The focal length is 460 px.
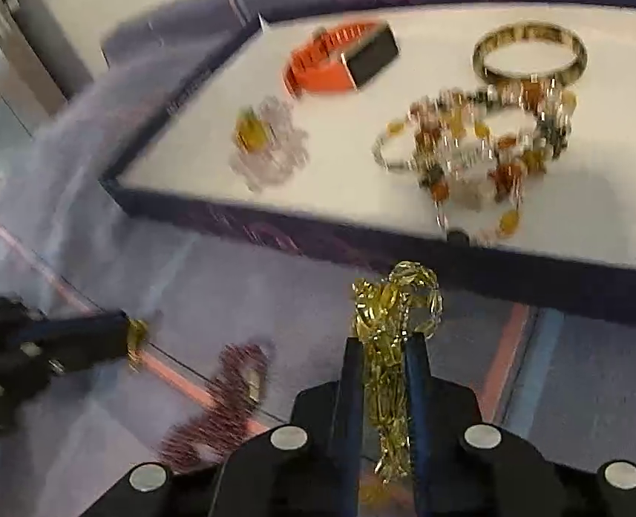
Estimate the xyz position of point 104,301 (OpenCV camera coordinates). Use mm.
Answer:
(-119, 24, 231)

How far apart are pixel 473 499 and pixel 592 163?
0.15 metres

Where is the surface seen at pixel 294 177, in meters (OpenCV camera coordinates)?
(-0.012, -0.040, 0.223)

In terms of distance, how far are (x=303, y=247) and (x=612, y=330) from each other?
11.8 centimetres

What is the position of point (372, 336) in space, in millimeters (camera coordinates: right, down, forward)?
(15, 23, 130)

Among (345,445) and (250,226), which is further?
(250,226)

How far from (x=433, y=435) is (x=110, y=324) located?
6.07 inches

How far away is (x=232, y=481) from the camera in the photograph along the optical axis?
0.07m

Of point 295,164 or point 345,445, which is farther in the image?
point 295,164

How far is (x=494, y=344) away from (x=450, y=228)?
50 mm

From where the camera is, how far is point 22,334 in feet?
0.55

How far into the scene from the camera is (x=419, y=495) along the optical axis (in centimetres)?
7.0

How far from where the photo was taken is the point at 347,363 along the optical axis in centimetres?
10.6

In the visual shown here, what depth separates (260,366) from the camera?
16.6cm

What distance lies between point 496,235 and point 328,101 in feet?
0.46

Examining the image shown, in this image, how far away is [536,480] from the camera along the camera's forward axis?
0.205ft

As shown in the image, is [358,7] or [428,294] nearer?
[428,294]

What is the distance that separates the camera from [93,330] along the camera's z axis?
178mm

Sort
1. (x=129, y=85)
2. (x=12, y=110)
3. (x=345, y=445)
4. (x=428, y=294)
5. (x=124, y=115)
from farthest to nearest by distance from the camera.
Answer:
1. (x=12, y=110)
2. (x=129, y=85)
3. (x=124, y=115)
4. (x=428, y=294)
5. (x=345, y=445)

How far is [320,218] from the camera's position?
0.505 ft

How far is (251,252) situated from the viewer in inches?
8.08

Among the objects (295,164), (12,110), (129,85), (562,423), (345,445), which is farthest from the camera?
(12,110)

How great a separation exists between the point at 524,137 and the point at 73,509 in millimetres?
254
